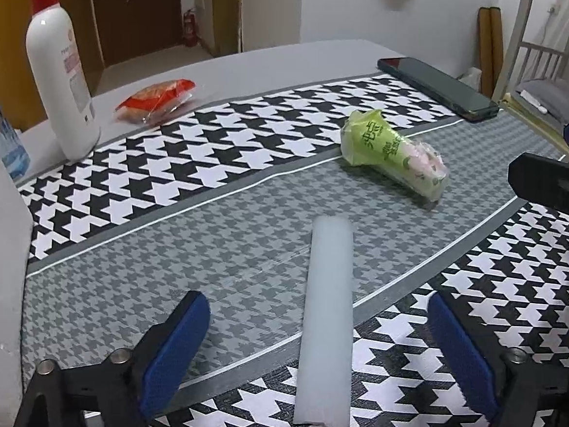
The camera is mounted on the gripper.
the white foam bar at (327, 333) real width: 2 cm
